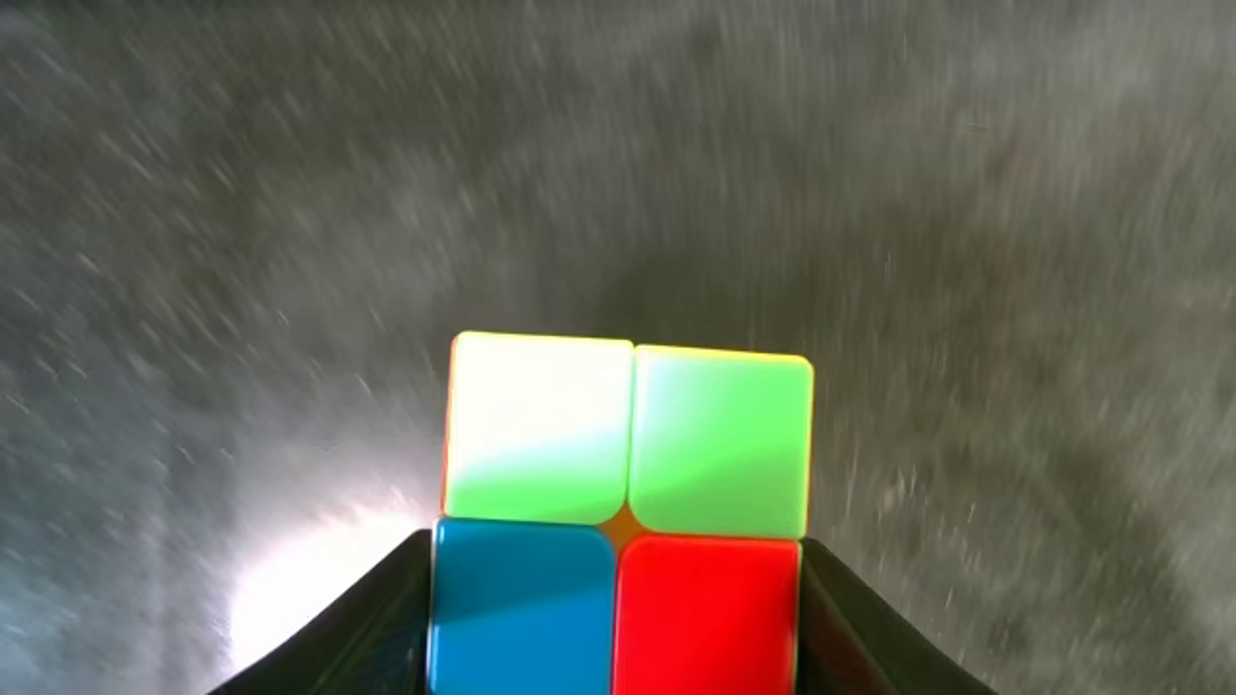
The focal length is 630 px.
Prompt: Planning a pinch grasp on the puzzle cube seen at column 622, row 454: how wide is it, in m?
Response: 0.024

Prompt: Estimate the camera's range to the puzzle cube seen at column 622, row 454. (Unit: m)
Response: 0.084

